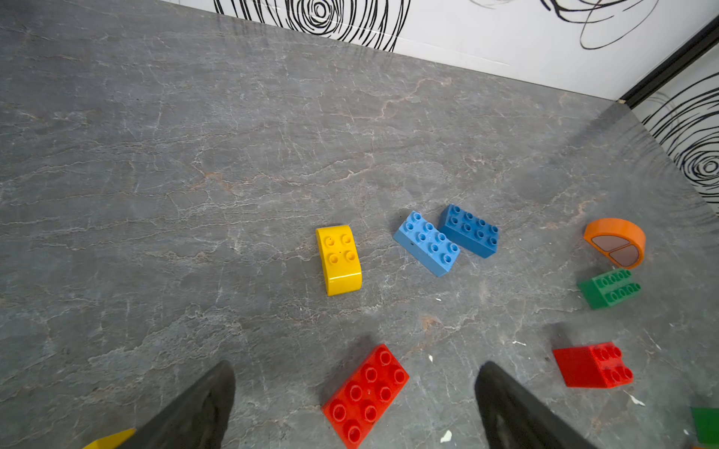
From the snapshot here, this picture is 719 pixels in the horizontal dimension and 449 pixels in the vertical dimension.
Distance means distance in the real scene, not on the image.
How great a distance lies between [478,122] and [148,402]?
19.67 inches

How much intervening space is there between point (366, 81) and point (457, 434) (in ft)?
1.38

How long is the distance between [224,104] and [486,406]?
35.6cm

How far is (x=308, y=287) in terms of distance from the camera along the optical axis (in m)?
0.23

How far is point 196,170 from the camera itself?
254 mm

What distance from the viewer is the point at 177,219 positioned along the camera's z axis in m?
0.23

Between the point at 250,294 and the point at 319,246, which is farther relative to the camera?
the point at 319,246

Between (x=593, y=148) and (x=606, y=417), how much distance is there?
1.419ft

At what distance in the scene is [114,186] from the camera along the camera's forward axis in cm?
22.8

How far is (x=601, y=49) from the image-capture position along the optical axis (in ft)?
1.72

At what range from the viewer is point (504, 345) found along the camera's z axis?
0.818ft

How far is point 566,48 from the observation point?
1.679ft

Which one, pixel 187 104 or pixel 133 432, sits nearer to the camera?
pixel 133 432

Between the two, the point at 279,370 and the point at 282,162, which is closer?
the point at 279,370

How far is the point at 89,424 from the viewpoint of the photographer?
0.16 m

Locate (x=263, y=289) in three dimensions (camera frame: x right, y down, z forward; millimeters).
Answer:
(-82, 50, 219)

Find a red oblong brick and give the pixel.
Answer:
(365, 392)

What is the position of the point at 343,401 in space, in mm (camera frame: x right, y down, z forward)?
(-10, 117, 180)
